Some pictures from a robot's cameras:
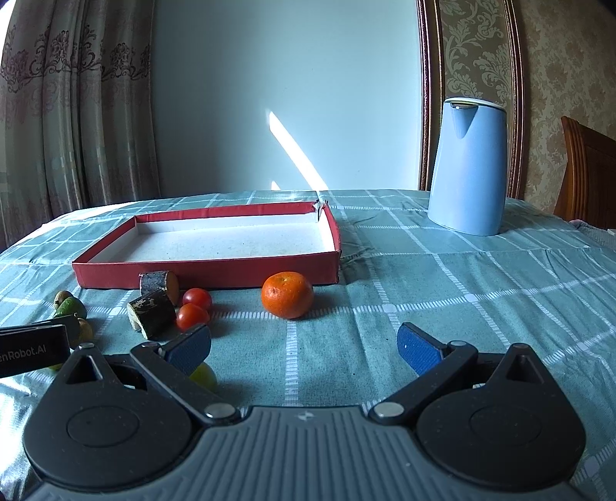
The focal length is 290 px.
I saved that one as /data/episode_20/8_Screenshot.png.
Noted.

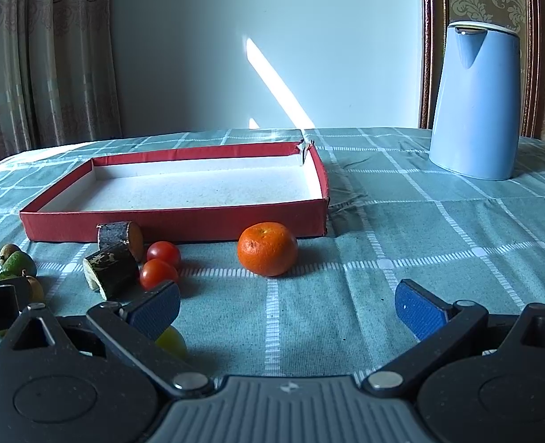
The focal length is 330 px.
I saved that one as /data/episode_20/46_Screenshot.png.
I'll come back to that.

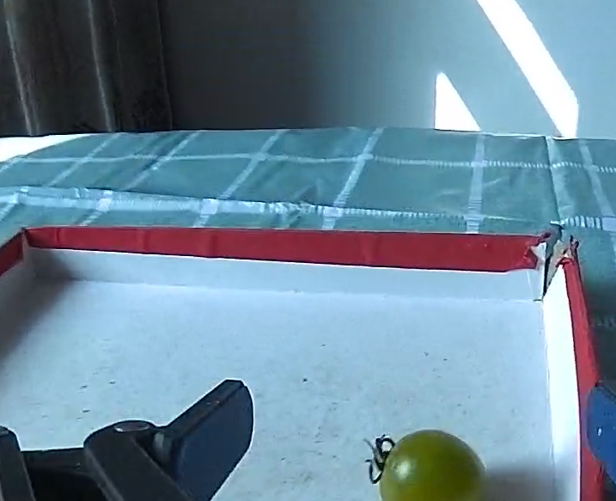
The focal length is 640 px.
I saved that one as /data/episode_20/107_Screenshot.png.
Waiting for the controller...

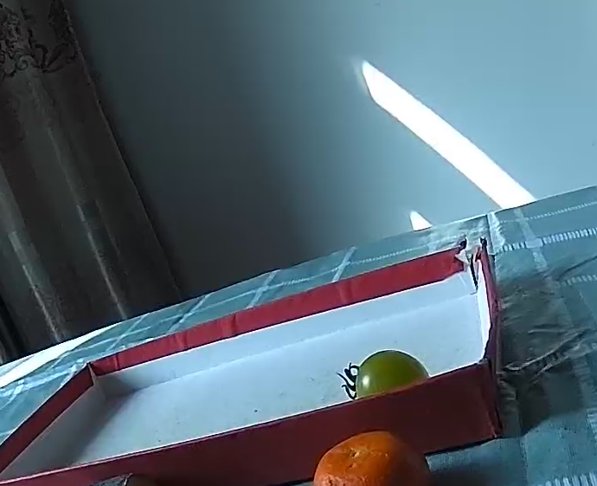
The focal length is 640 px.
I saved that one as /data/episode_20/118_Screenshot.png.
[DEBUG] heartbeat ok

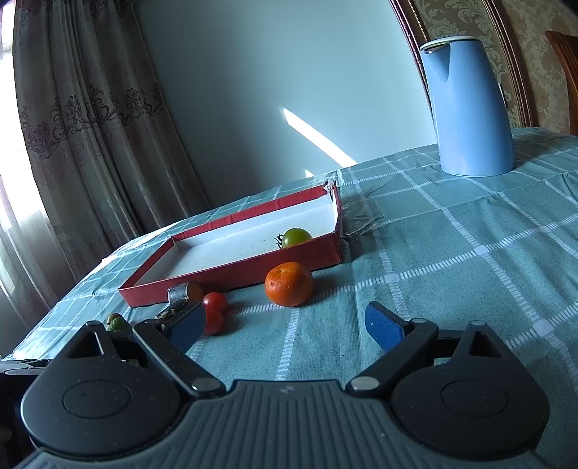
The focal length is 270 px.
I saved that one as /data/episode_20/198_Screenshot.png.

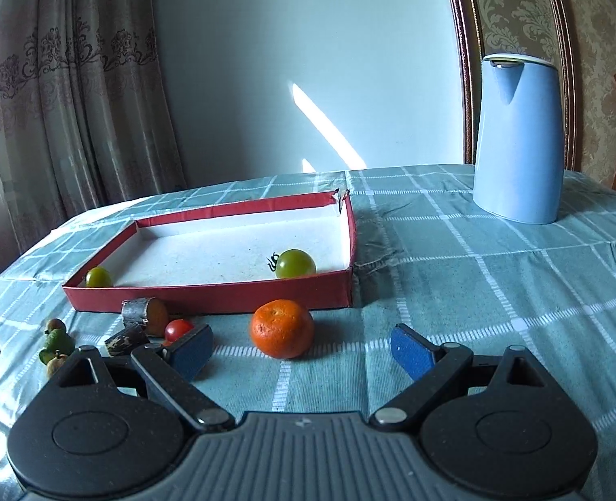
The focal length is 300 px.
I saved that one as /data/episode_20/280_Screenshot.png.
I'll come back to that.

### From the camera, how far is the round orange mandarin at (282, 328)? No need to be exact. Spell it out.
Nineteen centimetres.

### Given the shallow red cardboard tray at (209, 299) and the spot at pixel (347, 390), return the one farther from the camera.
The shallow red cardboard tray at (209, 299).

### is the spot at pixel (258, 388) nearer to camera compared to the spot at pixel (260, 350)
Yes.

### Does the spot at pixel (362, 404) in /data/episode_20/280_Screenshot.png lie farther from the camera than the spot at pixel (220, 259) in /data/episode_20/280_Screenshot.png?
No.

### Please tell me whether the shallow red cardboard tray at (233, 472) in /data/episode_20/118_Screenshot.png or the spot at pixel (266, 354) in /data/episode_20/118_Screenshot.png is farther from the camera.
The spot at pixel (266, 354) in /data/episode_20/118_Screenshot.png.

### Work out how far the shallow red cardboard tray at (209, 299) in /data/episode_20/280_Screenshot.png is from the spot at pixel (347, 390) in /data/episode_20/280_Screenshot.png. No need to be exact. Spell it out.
Thirteen centimetres.

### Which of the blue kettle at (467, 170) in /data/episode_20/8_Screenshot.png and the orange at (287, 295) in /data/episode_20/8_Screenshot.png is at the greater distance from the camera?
The blue kettle.

